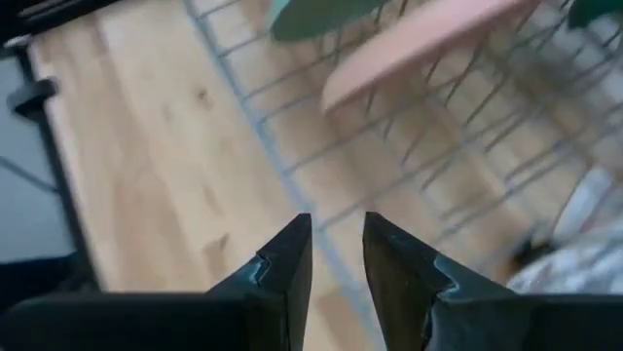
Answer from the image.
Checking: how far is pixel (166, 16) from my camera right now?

Approximately 44.5 cm.

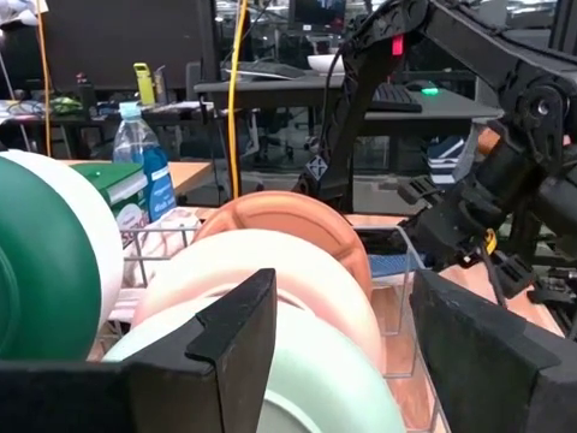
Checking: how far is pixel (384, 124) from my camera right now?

Approximately 100.5 cm.

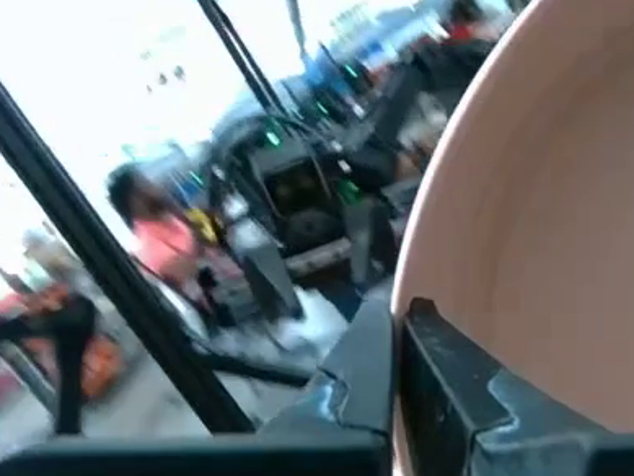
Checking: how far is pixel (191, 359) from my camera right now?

Approximately 60.5 cm.

